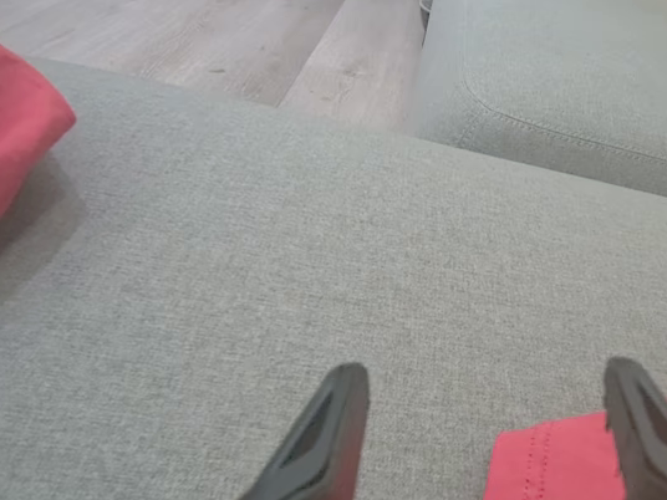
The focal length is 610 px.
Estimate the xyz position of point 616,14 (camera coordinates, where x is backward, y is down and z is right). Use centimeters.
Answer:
(-96.0, -38.9, 45.5)

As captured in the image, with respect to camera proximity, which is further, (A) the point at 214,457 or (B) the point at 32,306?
(B) the point at 32,306

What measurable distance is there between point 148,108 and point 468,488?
0.291m

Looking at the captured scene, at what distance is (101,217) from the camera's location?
0.288m

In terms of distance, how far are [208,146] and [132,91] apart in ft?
0.265

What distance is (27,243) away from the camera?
0.268m

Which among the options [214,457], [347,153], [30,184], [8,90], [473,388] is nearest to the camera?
[214,457]

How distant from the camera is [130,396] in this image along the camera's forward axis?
0.686ft

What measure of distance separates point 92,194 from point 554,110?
1.529 feet

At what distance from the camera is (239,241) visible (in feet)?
0.924

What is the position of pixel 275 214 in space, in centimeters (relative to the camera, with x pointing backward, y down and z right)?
(-30.3, -1.6, -2.5)

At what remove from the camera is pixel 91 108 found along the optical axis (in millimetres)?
378

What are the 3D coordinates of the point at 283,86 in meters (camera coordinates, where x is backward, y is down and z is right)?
(-1.426, -0.349, -0.098)

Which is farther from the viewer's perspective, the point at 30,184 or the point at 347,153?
the point at 347,153

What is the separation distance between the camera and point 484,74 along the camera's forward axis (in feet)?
2.181

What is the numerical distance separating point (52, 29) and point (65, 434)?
4.771ft

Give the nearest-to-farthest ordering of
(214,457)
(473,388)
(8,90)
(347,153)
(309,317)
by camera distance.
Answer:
(214,457) → (473,388) → (309,317) → (8,90) → (347,153)

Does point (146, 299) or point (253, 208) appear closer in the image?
point (146, 299)

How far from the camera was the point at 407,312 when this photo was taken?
251 millimetres

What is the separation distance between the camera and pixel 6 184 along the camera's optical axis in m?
0.247

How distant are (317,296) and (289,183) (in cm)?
9.4

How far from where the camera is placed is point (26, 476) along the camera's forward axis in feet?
0.606

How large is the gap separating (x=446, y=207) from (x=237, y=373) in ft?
0.528
